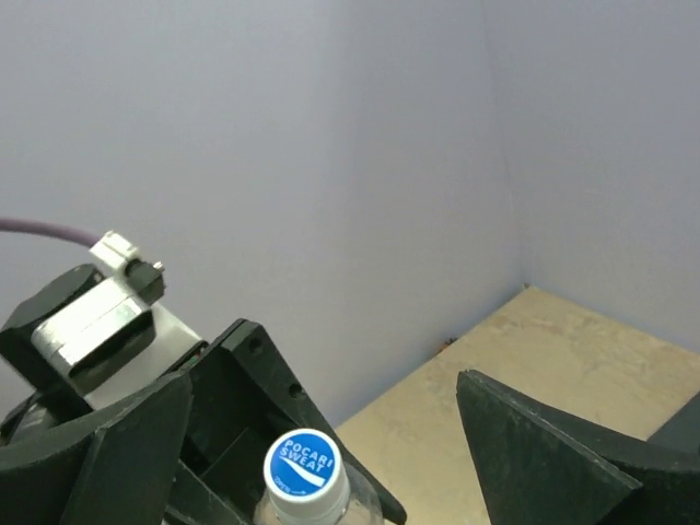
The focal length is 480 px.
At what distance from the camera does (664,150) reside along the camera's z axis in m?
0.637

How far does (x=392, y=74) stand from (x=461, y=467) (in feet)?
1.939

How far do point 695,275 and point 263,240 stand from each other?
616 mm

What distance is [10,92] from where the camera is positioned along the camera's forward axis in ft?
1.636

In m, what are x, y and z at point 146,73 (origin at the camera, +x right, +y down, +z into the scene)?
(-0.245, -0.226, 0.558)

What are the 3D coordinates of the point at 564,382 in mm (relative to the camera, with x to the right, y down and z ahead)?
(342, 191, 765)

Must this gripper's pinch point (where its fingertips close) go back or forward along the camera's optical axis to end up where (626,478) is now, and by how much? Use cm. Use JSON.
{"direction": "back", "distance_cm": 7.9}

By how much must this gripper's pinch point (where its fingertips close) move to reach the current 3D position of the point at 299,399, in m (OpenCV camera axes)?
(-0.019, 0.035, 0.103)

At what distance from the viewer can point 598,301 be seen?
2.800ft

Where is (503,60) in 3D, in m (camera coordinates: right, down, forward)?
(0.246, -0.324, 0.772)

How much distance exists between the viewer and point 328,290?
770 millimetres

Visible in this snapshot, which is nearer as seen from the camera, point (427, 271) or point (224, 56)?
point (224, 56)

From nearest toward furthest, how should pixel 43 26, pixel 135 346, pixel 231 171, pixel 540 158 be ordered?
pixel 135 346 < pixel 43 26 < pixel 231 171 < pixel 540 158

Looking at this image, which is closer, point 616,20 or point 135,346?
point 135,346

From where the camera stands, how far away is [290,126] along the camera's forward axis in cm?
66.4

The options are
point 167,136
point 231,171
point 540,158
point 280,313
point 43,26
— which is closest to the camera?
point 43,26

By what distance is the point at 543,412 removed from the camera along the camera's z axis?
0.333ft

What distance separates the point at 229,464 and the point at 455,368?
66.9 cm

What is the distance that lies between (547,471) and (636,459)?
0.069 ft

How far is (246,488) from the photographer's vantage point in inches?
10.22

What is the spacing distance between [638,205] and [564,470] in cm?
74.0

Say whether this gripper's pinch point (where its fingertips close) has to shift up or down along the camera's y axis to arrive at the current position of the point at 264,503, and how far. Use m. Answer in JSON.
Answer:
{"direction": "down", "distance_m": 0.071}

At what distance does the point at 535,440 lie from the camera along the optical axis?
0.309 feet

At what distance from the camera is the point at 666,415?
2.189ft

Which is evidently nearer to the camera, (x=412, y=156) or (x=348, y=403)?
(x=412, y=156)

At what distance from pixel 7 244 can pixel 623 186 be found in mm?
825

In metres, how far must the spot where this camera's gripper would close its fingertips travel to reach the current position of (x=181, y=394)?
0.042
